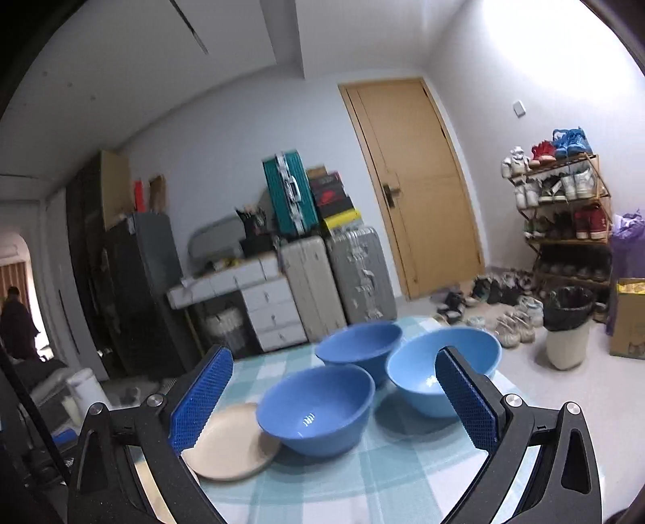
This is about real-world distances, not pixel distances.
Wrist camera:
d(the spot at (x=518, y=354), the spot at (x=435, y=166)) - 6 feet
the spot at (x=413, y=275) observed depth - 7 feet
estimated depth of the spot at (x=518, y=354) - 3 feet
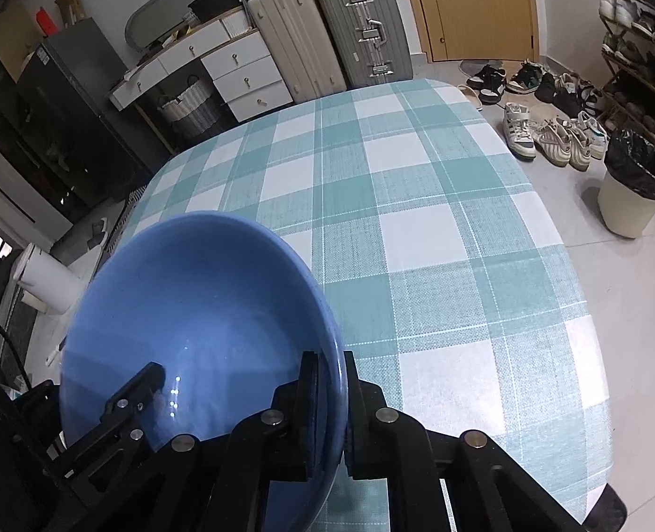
d(the spot at (x=468, y=425), the spot at (x=259, y=64)) - 5 feet
the spot at (x=146, y=103) observed depth - 5 feet
estimated depth of the spot at (x=467, y=124) - 1 foot
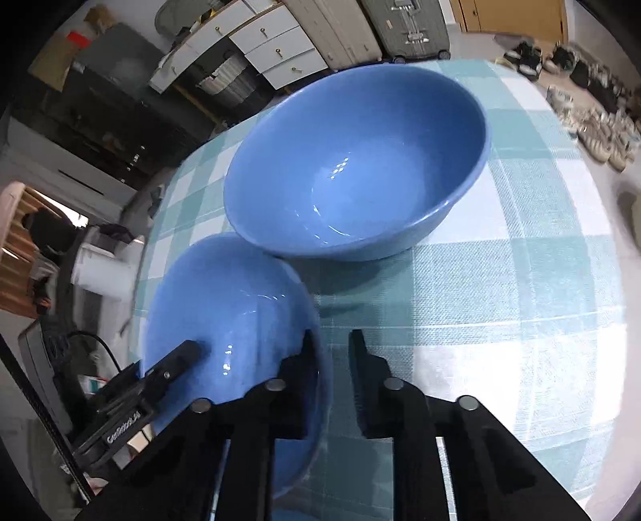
d(the spot at (x=367, y=247), the spot at (x=168, y=112)) - 6 feet
the spot at (x=168, y=112) observed depth - 4 feet
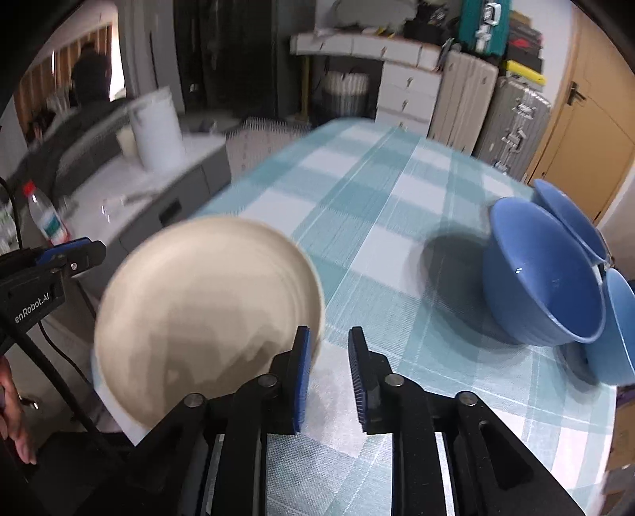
d(the spot at (x=468, y=98), the spot at (x=349, y=174)) - 4 feet
the spot at (x=484, y=220) observed depth - 1 foot
